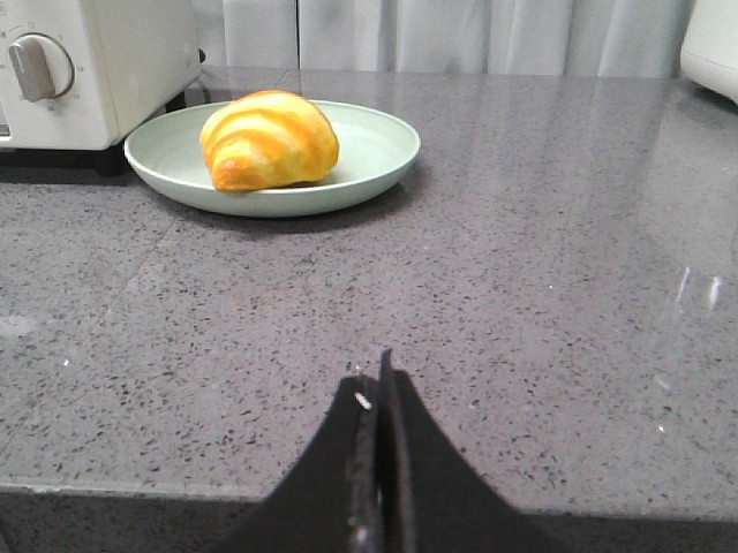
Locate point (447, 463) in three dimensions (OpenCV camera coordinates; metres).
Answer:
(0.012, 0.028, 0.080)

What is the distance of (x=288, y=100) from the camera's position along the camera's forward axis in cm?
33.4

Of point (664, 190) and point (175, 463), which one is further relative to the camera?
point (664, 190)

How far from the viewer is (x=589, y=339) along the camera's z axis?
0.247 m

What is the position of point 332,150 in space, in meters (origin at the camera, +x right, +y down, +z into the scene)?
(-0.020, -0.069, 0.347)

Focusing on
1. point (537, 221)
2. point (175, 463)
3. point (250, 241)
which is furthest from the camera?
point (537, 221)

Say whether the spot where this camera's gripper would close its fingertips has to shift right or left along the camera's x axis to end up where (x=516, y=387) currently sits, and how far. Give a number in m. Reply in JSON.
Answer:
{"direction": "right", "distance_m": 0.055}

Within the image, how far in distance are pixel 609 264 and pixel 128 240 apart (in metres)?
0.261

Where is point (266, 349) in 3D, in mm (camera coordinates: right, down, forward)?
(-41, 36, 236)

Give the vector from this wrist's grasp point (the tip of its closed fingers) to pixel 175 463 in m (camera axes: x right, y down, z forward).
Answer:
(-0.064, 0.033, 0.068)

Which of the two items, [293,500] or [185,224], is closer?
[293,500]

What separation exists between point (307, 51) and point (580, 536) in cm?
65.4

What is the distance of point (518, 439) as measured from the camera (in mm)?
197

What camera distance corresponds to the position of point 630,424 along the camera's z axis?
0.671 ft

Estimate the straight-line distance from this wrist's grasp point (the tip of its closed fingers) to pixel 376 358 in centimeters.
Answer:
11.6

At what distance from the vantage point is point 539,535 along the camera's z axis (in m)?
0.063

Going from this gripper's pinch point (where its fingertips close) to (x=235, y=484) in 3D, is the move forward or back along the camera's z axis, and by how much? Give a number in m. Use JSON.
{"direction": "forward", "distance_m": 0.062}

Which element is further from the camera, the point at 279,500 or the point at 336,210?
the point at 336,210

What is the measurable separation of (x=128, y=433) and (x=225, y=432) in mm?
33

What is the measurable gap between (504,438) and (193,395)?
0.114 metres

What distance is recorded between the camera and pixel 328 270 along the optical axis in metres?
0.292

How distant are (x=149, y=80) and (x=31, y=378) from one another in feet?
0.856

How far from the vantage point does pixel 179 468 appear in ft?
0.602

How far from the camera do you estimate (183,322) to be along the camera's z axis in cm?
25.1

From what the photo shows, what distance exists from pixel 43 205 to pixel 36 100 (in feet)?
0.206

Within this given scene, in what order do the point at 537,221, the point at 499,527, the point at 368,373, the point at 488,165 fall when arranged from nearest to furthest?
1. the point at 499,527
2. the point at 368,373
3. the point at 537,221
4. the point at 488,165

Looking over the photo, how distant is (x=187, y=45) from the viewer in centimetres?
48.8
